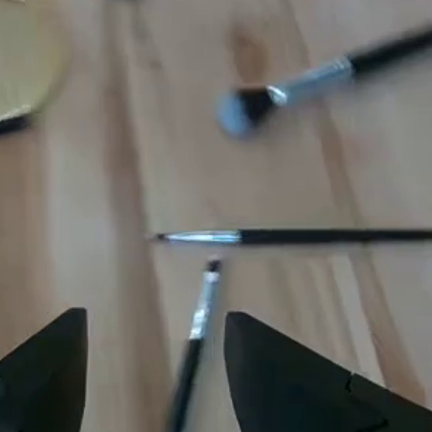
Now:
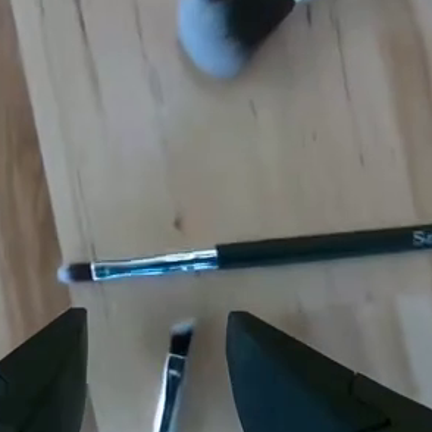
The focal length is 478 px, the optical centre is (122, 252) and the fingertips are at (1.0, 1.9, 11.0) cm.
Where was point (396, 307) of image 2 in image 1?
[332, 271]
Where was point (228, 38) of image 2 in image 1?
[244, 117]
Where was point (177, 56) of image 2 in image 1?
[215, 125]
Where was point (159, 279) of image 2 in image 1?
[203, 243]
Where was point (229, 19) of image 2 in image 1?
[245, 109]
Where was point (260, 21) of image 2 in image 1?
[259, 111]
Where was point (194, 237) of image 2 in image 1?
[224, 223]
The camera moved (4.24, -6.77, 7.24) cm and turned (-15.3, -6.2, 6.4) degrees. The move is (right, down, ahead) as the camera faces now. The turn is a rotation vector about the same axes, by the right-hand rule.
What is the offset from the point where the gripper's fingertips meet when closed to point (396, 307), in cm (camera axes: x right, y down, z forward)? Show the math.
Same point in image 1: (332, 271)
Lens distortion: small
With the camera's turn undone = (332, 271) rotated by (15.3, 6.2, -6.4) degrees = (399, 110)
Shift in y = 110 - 307 = -197 px
Pixels from centre = 110 - 252 = -142 px
Depth = (focal length * move down - pixels from centre * move ahead) / shift = (478 * (-6.77) - (-142) * 7.24) / (-197) = (-3236.06 - (-1028.08)) / (-197) = -2207.98 / (-197) = 11.2 cm
Right of the camera = (x - centre x) * depth / focal length = (396 - 122) * 11.2 / 478 = 6.4 cm
Down from the camera = (y - centre y) * depth / focal length = (307 - 252) * 11.2 / 478 = 1.3 cm
Offset = (right, down, depth) - fingertips = (6.4, 1.3, 11.2) - (1.0, 1.9, 11.0) = (5.4, -0.6, 0.2) cm
Is that point where the fingertips would close? no
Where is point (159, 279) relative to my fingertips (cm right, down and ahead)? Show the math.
Same point in image 1: (203, 243)
Lens distortion: small
With the camera's turn undone = (203, 243) rotated by (15.3, 6.2, -6.4) degrees = (253, 97)
Shift in y = 97 - 279 = -182 px
Pixels from centre = 97 - 252 = -155 px
Depth = (focal length * move down - pixels from centre * move ahead) / shift = (478 * (-6.77) - (-155) * 7.24) / (-182) = (-3236.06 - (-1122.2)) / (-182) = -2113.86 / (-182) = 11.6 cm
Right of the camera = (x - centre x) * depth / focal length = (159 - 122) * 11.6 / 478 = 0.9 cm
Down from the camera = (y - centre y) * depth / focal length = (279 - 252) * 11.6 / 478 = 0.7 cm
Offset = (right, down, depth) - fingertips = (0.9, 0.7, 11.6) - (1.0, 1.9, 11.0) = (-0.1, -1.2, 0.6) cm
Is that point where the fingertips would close? maybe
